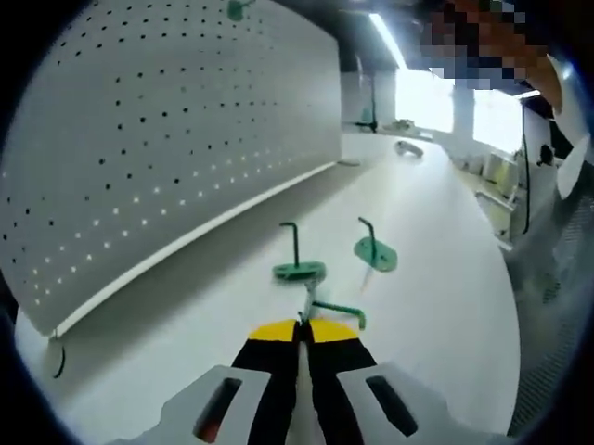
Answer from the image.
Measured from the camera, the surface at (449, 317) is 105 mm away.
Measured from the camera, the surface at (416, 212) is 249 mm away.
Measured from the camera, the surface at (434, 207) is 262 mm away.
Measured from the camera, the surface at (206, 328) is 117 mm away.
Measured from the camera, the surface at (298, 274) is 157 mm away.
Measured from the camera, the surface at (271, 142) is 289 mm away.
